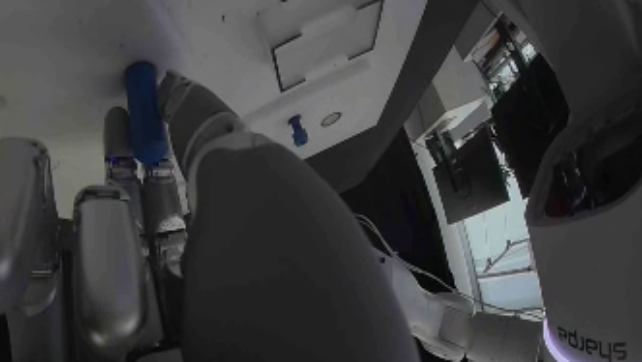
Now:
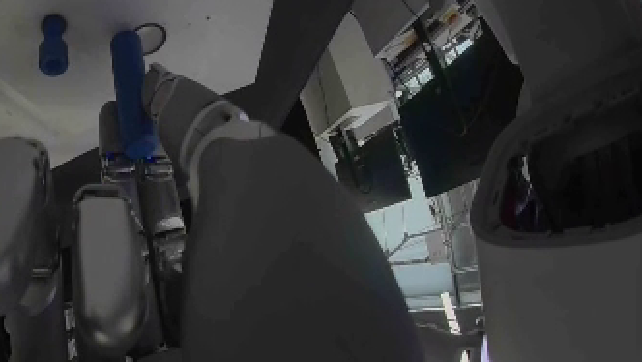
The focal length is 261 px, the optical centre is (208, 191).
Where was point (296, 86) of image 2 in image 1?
[402, 119]
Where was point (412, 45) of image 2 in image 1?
[497, 44]
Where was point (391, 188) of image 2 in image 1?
[489, 191]
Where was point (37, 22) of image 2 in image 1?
[286, 116]
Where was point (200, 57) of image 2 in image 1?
[350, 119]
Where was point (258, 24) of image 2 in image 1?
[383, 97]
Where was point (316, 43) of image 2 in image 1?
[416, 94]
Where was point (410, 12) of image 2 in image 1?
[491, 14]
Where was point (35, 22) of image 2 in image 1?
[285, 116]
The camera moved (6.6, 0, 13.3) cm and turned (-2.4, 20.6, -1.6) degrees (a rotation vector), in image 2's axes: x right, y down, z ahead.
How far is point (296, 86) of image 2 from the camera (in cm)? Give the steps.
Same point in image 1: (402, 119)
Lens distortion: too large to triangulate
Estimated depth ≈ 29.5 cm
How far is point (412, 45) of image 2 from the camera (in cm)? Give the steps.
Same point in image 1: (497, 44)
Lens distortion: too large to triangulate
Estimated depth ≈ 85.0 cm
